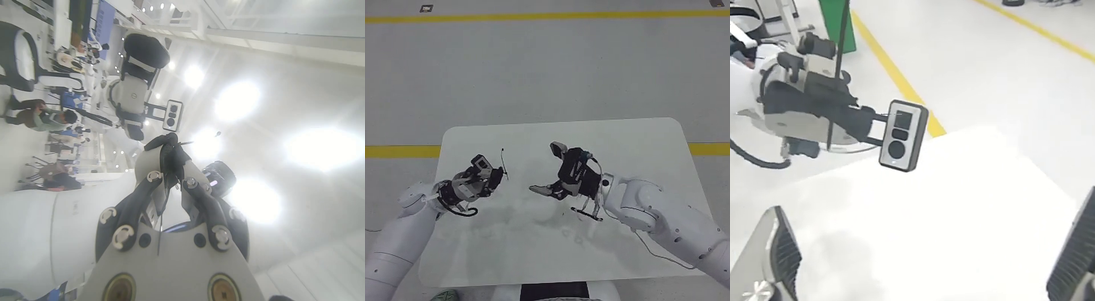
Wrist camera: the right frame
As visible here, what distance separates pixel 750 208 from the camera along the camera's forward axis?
0.550 meters

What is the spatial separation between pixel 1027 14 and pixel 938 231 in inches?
133.24

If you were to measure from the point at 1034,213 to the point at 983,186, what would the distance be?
105mm

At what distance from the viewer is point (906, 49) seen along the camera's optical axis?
9.178 ft

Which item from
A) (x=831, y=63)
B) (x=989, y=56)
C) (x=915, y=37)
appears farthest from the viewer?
(x=915, y=37)

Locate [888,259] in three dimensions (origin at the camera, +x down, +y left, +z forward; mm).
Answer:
(172, 37, 443)

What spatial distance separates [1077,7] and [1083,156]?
2.383 m

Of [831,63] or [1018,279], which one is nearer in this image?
[831,63]

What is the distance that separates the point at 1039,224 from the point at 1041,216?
0.020 m

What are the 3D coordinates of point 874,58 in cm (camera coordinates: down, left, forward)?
(-77.4, 32.3, 269.4)

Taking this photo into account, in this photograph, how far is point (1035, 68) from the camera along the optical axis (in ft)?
7.789

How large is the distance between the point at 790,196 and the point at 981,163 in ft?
1.244

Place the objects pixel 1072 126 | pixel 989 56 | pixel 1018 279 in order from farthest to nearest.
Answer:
pixel 989 56
pixel 1072 126
pixel 1018 279

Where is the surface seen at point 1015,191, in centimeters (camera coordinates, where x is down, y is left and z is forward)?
(8.0, -19.5, 53.5)

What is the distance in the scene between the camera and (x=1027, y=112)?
193.5 cm

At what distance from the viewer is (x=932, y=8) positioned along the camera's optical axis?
3.594 m

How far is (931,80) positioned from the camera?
234.6cm

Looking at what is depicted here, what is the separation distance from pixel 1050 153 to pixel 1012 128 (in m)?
0.303

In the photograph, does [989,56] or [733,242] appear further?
[989,56]

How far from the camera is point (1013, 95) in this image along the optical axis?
6.907 ft

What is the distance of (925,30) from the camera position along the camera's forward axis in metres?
3.105

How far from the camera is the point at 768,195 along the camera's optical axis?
1.873ft

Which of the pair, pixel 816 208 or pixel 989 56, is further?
pixel 989 56
